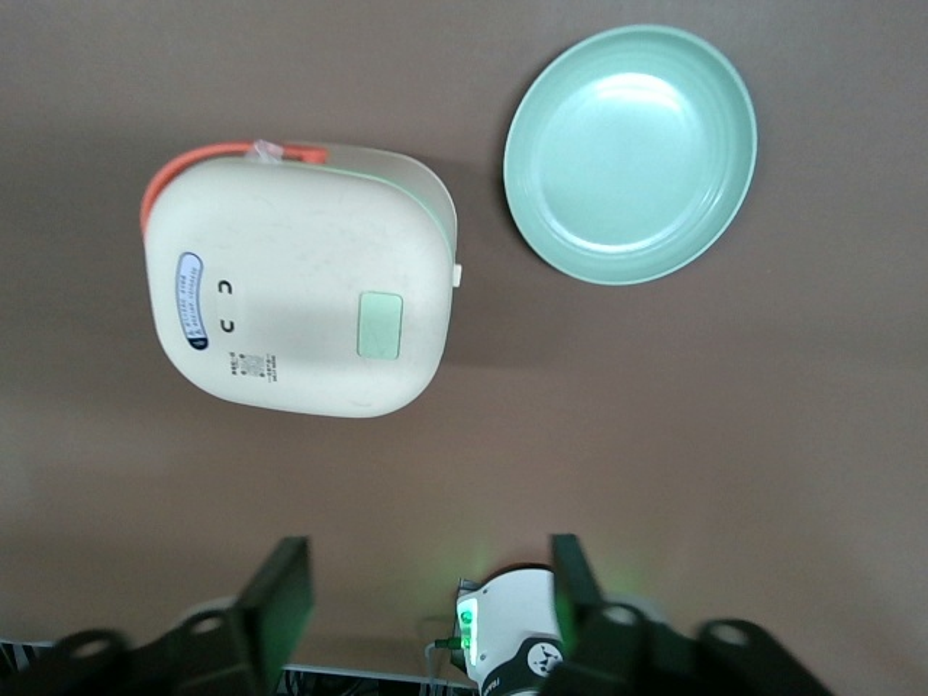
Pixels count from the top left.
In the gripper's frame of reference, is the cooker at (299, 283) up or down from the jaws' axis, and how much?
Up: 6.9 cm
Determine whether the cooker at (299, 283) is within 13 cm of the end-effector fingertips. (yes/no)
No
